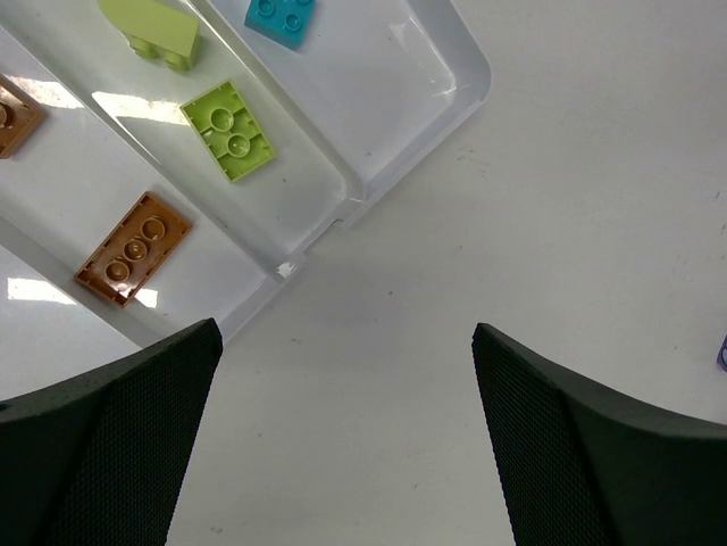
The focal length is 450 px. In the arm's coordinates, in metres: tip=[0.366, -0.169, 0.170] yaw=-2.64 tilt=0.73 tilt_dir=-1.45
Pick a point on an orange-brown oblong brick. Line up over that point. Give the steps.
Orange-brown oblong brick: pixel (134, 248)
Where the gripper would land: (280, 255)
Error right in the image ≈ -0.086 m
Error up in the image ≈ 0.010 m
Image right, in the arm's axes = (cos(yaw), sin(yaw)) = (cos(-2.64), sin(-2.64)) = (-0.877, -0.481)
Image up, in the arm's axes = (-sin(yaw), cos(yaw)) = (0.481, -0.877)
Move = error right × image right + error up × image up = -0.086 × (-0.877, -0.481) + 0.010 × (0.481, -0.877) = (0.080, 0.033) m
New position = tip + move = (0.366, -0.169) + (0.080, 0.033) = (0.446, -0.136) m
Distance to move = √(0.080² + 0.033²) = 0.087 m
Already lined up (within 0.02 m)? 0.087 ≥ 0.02, so no
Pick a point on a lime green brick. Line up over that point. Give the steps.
Lime green brick: pixel (231, 129)
Where the gripper would land: (280, 255)
Error right in the image ≈ -0.029 m
Error up in the image ≈ 0.076 m
Image right, in the arm's axes = (cos(yaw), sin(yaw)) = (cos(-2.64), sin(-2.64)) = (-0.877, -0.481)
Image up, in the arm's axes = (-sin(yaw), cos(yaw)) = (0.481, -0.877)
Move = error right × image right + error up × image up = -0.029 × (-0.877, -0.481) + 0.076 × (0.481, -0.877) = (0.062, -0.053) m
New position = tip + move = (0.366, -0.169) + (0.062, -0.053) = (0.428, -0.222) m
Distance to move = √(0.062² + (-0.053)²) = 0.082 m
Already lined up (within 0.02 m)? 0.082 ≥ 0.02, so no
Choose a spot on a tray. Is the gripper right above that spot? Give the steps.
Tray: pixel (398, 102)
Where the gripper would land: (280, 255)
Error right in the image ≈ 0.080 m
Error up in the image ≈ 0.100 m
Image right, in the arm's axes = (cos(yaw), sin(yaw)) = (cos(-2.64), sin(-2.64)) = (-0.877, -0.481)
Image up, in the arm's axes = (-sin(yaw), cos(yaw)) = (0.481, -0.877)
Move = error right × image right + error up × image up = 0.080 × (-0.877, -0.481) + 0.100 × (0.481, -0.877) = (-0.022, -0.126) m
New position = tip + move = (0.366, -0.169) + (-0.022, -0.126) = (0.344, -0.295) m
Distance to move = √((-0.022)² + (-0.126)²) = 0.128 m
Lined up (within 0.02 m)? 0.128 ≥ 0.02, so no
